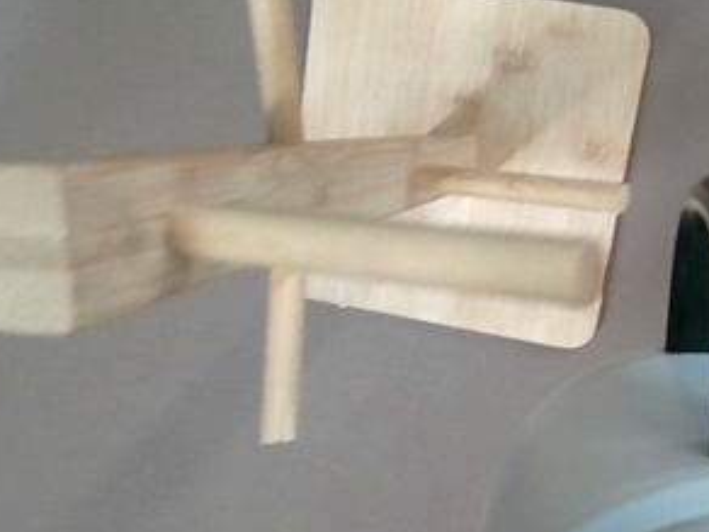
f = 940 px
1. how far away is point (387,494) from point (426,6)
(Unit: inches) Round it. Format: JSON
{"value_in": 10}
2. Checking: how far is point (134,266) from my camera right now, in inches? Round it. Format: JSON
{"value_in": 6}
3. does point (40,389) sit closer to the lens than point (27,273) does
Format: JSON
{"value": false}
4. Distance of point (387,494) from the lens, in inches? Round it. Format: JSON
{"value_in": 20}
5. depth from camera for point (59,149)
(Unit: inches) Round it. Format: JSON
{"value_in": 21}
